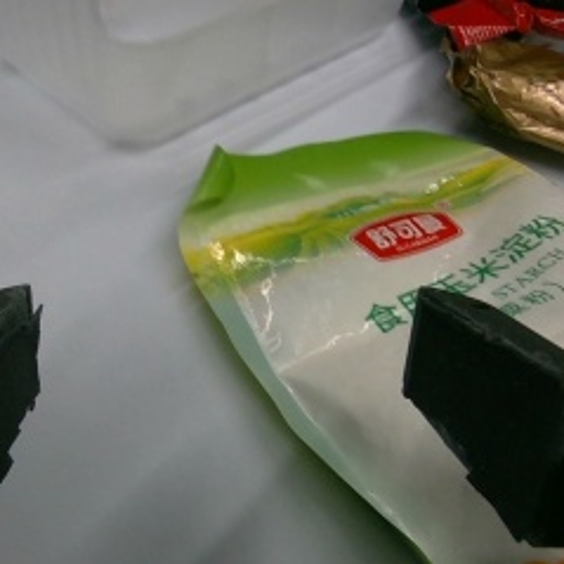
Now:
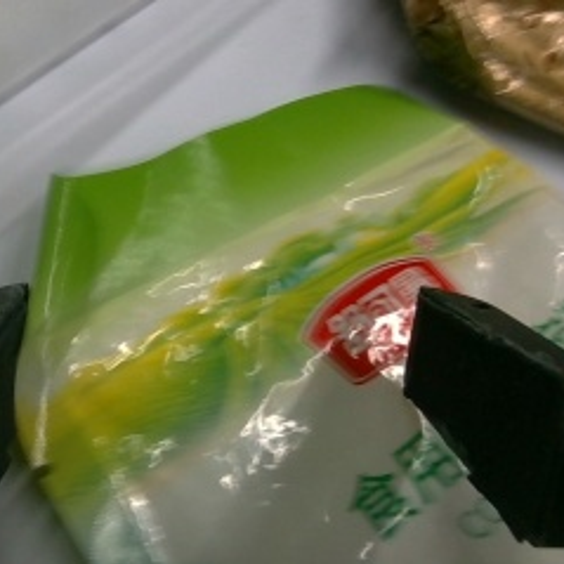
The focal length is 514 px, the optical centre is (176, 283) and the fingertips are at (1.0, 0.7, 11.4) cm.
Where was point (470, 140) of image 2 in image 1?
[491, 152]
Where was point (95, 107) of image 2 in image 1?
[240, 136]
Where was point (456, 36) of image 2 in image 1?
[485, 93]
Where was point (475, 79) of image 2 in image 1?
[504, 122]
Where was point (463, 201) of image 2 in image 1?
[474, 185]
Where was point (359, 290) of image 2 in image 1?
[390, 221]
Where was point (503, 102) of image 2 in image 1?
[526, 136]
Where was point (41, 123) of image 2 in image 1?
[207, 143]
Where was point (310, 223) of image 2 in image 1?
[367, 191]
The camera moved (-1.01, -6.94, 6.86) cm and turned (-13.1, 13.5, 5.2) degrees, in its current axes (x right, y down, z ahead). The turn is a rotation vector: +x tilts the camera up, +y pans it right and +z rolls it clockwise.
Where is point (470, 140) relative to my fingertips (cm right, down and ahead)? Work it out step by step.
Match in image 1: (491, 152)
Lens distortion: small
Without the rotation = (491, 152) rotated by (13.1, -13.5, -5.2) degrees = (345, 16)
Parallax in x = 345 - 470 = -125 px
Pixels from centre = 345 - 176 = 169 px
Depth = (focal length * move right - pixels from centre * move ahead) / parallax = (514 * (-1.01) - 169 * 6.86) / (-125) = (-519.14 - 1159.34) / (-125) = -1678.48 / (-125) = 13.4 cm
Right of the camera = (x - centre x) * depth / focal length = (470 - 176) * 13.4 / 514 = 7.7 cm
Down from the camera = (y - centre y) * depth / focal length = (140 - 283) * 13.4 / 514 = -3.7 cm
From the fingertips = (right, down, depth) - fingertips = (7.7, -3.7, 13.4) - (1.0, 0.7, 11.4) = (6.7, -4.4, 2.0) cm
Between the fingers? no
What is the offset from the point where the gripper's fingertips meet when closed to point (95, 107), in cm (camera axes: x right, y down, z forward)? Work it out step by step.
Match in image 1: (240, 136)
Lens distortion: small
Without the rotation = (240, 136) rotated by (13.1, -13.5, -5.2) degrees = (97, -3)
Parallax in y = -3 - 107 = -110 px
Pixels from centre = -3 - 283 = -286 px
Depth = (focal length * move down - pixels from centre * move ahead) / parallax = (514 * (-6.94) - (-286) * 6.86) / (-110) = (-3567.16 - (-1961.96)) / (-110) = -1605.2 / (-110) = 14.6 cm
Right of the camera = (x - centre x) * depth / focal length = (95 - 176) * 14.6 / 514 = -2.3 cm
Down from the camera = (y - centre y) * depth / focal length = (107 - 283) * 14.6 / 514 = -5.0 cm
From the fingertips = (right, down, depth) - fingertips = (-2.3, -5.0, 14.6) - (1.0, 0.7, 11.4) = (-3.3, -5.7, 3.2) cm
Between the fingers? no
